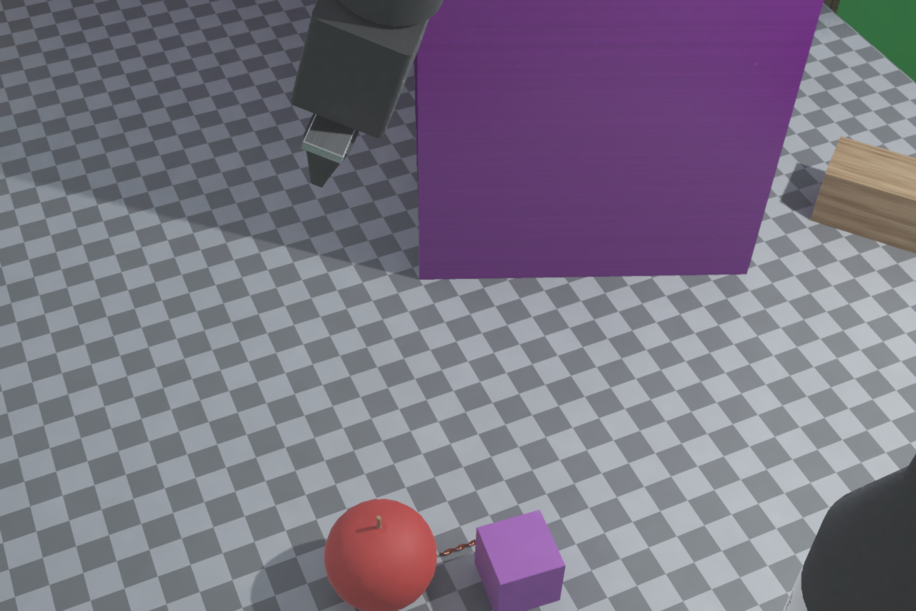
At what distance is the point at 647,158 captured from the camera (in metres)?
0.83

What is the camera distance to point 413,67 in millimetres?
1085

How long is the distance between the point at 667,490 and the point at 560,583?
11.3 cm

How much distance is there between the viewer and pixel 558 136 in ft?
2.65

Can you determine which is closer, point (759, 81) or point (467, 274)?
point (759, 81)

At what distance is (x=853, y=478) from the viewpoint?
0.79 m

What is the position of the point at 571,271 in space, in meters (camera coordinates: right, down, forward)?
(0.086, -0.026, 0.905)

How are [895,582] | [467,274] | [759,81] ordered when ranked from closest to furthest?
1. [895,582]
2. [759,81]
3. [467,274]

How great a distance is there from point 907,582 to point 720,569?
245 millimetres

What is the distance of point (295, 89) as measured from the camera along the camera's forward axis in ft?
1.91

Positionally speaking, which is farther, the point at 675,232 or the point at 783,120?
the point at 675,232

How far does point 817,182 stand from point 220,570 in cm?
57.7

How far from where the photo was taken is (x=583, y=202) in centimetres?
85.4

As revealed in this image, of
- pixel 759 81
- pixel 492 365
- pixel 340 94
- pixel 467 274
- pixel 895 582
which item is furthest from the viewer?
pixel 467 274

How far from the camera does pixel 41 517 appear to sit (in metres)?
0.76

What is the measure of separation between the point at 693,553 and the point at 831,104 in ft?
1.62

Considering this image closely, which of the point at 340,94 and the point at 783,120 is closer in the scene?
the point at 340,94

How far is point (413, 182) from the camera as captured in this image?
98.1 centimetres

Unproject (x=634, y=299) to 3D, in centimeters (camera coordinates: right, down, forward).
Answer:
(13.2, -0.5, 89.5)

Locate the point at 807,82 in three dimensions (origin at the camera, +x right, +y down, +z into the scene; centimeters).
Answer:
(31.7, -20.2, 108.4)

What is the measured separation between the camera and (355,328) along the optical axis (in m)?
0.87

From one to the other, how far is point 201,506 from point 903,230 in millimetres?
565

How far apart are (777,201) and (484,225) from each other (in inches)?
10.43
